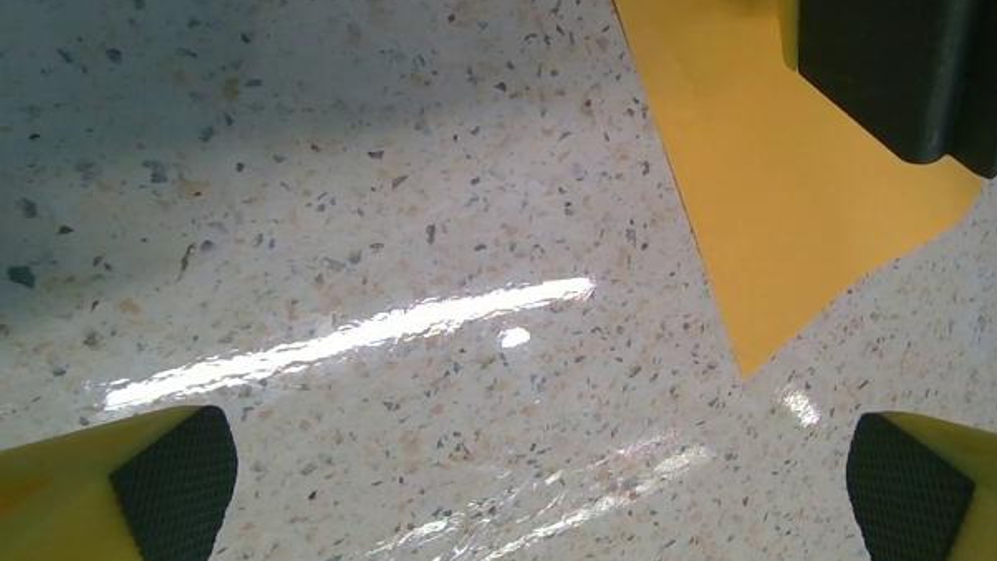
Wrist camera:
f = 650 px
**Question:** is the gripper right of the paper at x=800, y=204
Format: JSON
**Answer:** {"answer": false}

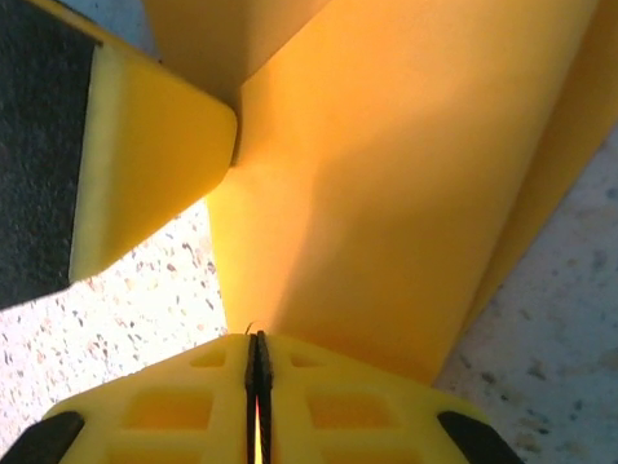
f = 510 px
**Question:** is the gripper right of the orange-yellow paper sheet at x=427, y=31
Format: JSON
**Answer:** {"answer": false}

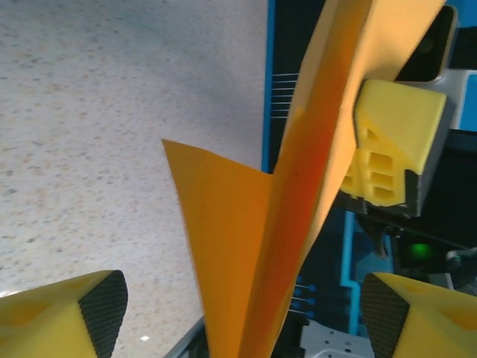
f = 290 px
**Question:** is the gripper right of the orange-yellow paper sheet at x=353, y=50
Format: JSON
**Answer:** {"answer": false}

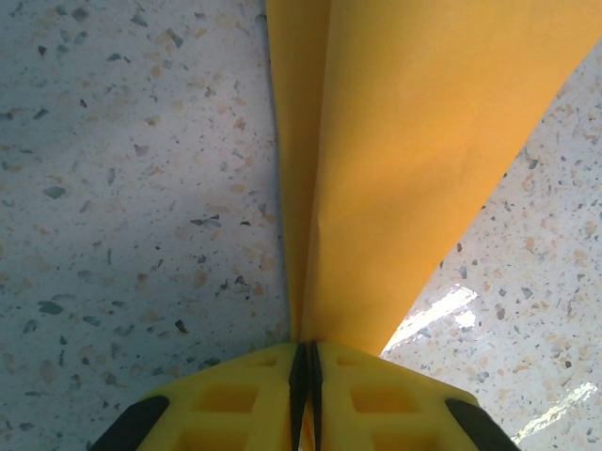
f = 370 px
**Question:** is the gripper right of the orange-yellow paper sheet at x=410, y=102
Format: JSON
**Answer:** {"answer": false}

